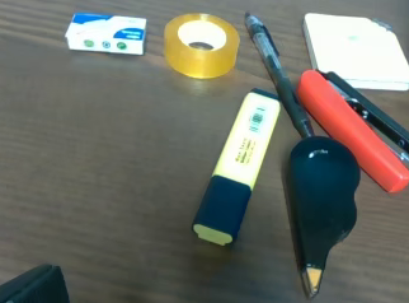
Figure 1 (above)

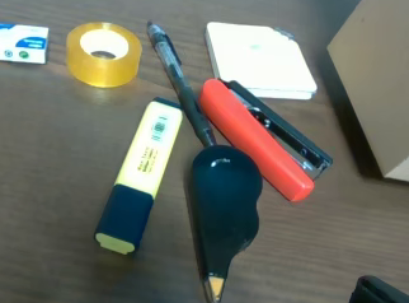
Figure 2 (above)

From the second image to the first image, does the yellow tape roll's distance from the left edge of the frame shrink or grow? Grow
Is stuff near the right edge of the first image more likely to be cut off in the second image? No
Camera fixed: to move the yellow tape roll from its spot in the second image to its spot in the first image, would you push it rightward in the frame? Yes
